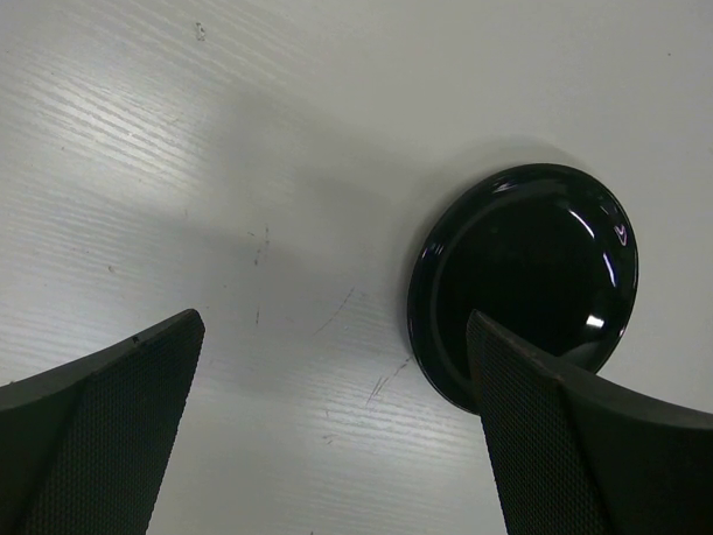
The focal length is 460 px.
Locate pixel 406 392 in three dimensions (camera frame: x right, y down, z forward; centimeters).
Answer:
(3.0, 7.4, 27.1)

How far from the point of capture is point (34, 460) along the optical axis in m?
0.069

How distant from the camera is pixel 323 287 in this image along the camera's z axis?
0.242 metres

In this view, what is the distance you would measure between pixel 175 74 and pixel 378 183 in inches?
4.23

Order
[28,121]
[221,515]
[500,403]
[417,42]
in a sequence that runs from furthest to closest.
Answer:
1. [221,515]
2. [417,42]
3. [28,121]
4. [500,403]

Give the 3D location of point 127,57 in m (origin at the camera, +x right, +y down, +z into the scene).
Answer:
(-0.098, -0.090, 0.194)

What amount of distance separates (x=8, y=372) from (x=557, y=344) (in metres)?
0.293

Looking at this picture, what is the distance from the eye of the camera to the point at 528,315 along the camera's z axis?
0.887ft

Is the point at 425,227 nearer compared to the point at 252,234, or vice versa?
the point at 252,234

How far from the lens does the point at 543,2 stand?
9.42 inches

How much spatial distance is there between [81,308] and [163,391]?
124 millimetres

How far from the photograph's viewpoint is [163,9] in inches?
7.63

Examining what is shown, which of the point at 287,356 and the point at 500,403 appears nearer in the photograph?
the point at 500,403

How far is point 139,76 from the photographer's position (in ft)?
0.646

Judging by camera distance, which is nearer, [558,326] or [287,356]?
[287,356]

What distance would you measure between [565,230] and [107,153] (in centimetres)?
23.9

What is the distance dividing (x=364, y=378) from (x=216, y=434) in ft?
0.282

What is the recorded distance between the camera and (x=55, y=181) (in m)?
0.197

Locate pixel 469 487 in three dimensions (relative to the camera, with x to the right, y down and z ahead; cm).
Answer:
(7.5, 14.6, 30.1)

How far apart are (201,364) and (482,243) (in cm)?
16.1

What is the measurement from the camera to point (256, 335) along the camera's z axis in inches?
9.37

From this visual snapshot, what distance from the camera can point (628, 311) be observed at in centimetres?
28.2

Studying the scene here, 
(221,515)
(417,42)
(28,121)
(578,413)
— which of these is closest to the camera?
(578,413)
